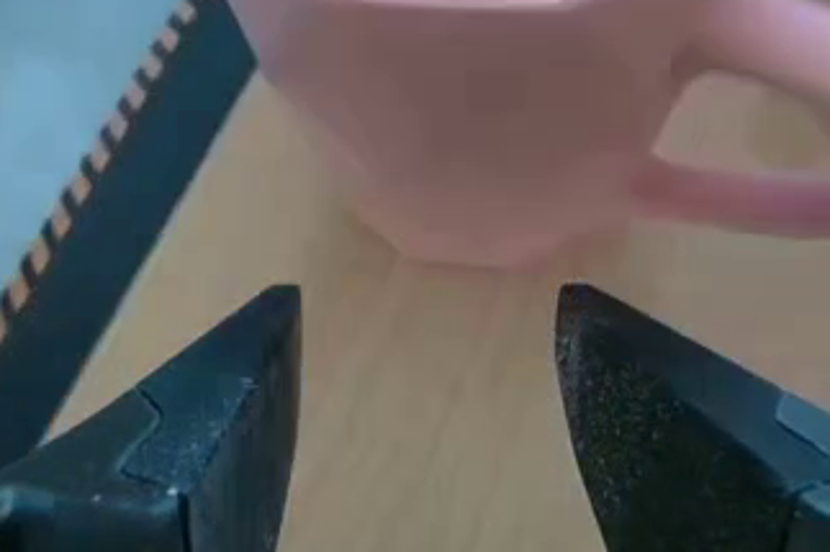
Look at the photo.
Q1. If you cut out the pink handle at x=785, y=42 and the pink mug at x=435, y=16 and pasted them in a row reversing their left-to-right order, which would be leftmost, the pink mug at x=435, y=16 or the pink handle at x=785, y=42?
A1. the pink handle

Q2. When shrinking the frame from the left edge only, which survives the crop longest, the pink mug at x=435, y=16 or the pink handle at x=785, y=42?
A2. the pink handle

